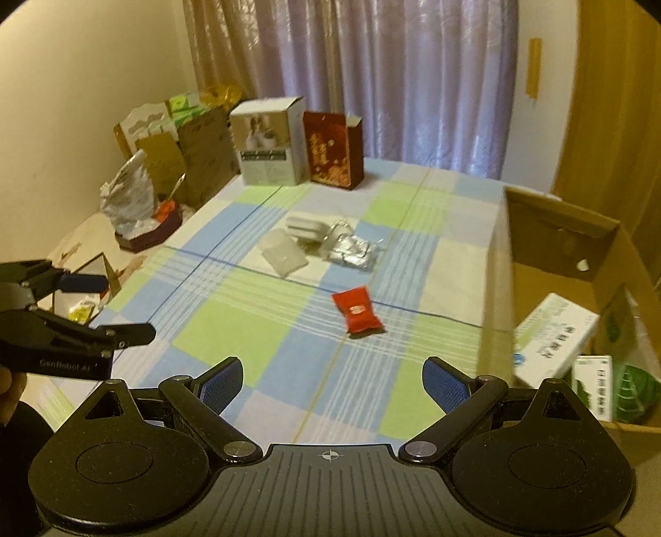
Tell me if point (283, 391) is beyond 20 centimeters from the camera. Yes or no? yes
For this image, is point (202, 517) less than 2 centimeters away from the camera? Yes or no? no
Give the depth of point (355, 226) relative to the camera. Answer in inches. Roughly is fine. 21 inches
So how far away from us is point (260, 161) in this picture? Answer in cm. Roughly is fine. 61 centimeters
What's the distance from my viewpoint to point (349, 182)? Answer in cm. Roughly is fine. 60 centimeters
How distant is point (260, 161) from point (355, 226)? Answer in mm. 268 millimeters
